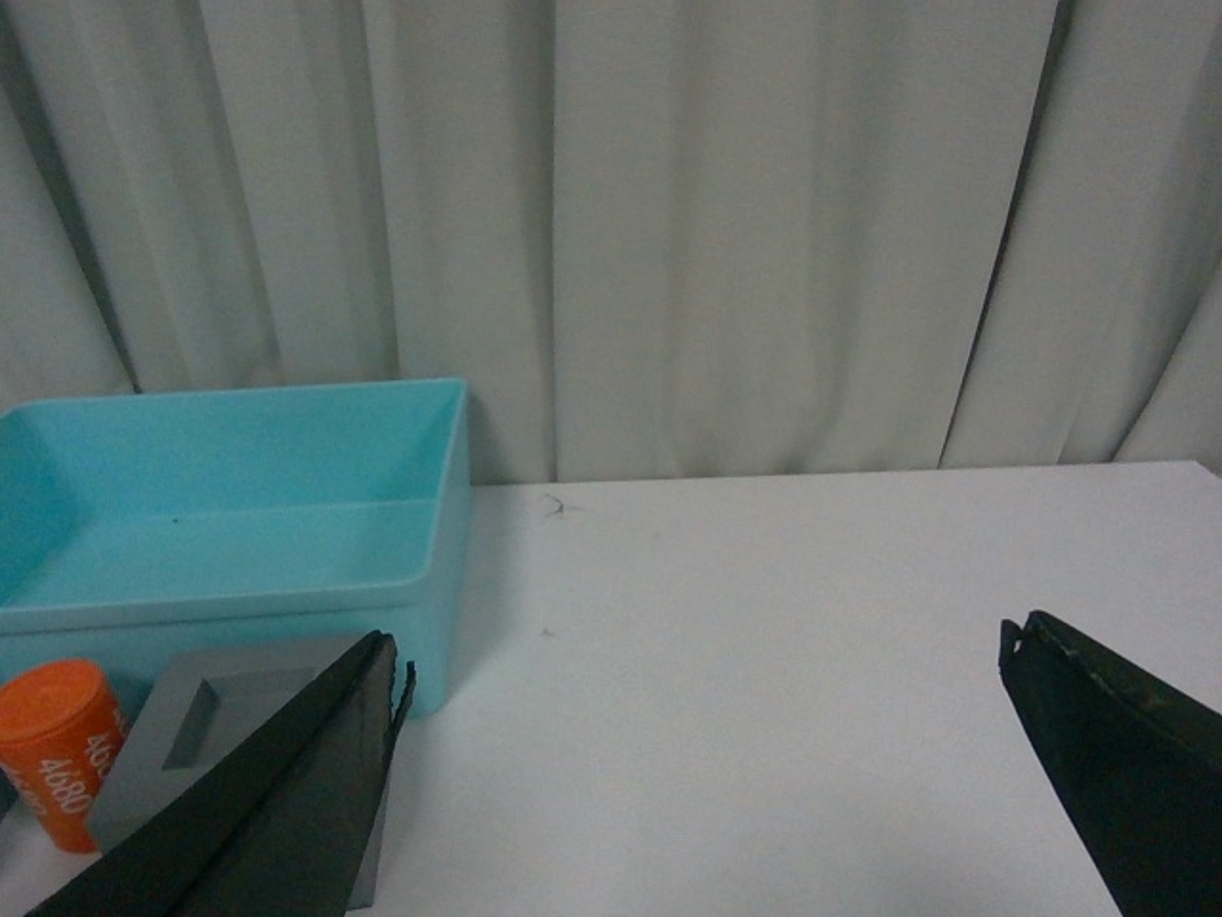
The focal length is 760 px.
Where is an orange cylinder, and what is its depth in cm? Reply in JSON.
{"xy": [62, 717], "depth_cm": 32.0}
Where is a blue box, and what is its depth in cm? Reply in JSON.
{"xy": [193, 520], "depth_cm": 57.9}
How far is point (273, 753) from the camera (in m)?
0.075
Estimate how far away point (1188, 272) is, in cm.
55.9
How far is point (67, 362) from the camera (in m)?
0.544
